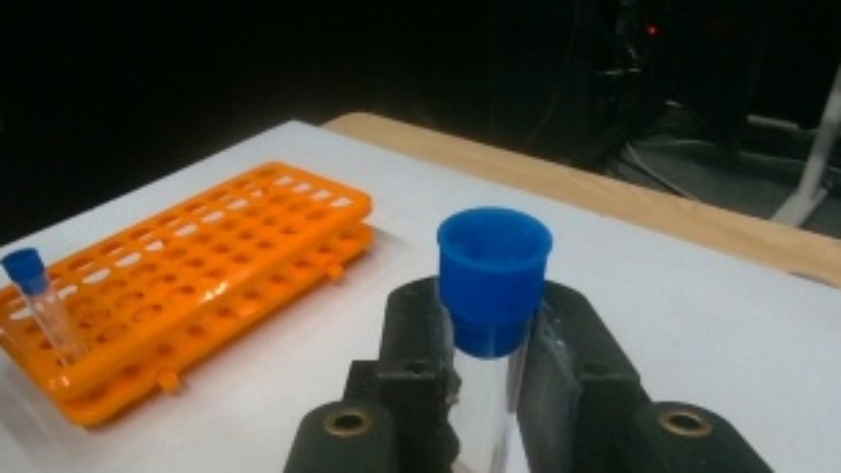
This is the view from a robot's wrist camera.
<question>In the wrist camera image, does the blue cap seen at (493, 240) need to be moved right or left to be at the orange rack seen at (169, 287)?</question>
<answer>left</answer>
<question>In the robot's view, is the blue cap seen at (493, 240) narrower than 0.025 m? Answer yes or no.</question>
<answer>Yes</answer>
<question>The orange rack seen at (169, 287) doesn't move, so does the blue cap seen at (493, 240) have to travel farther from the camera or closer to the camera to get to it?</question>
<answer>farther</answer>
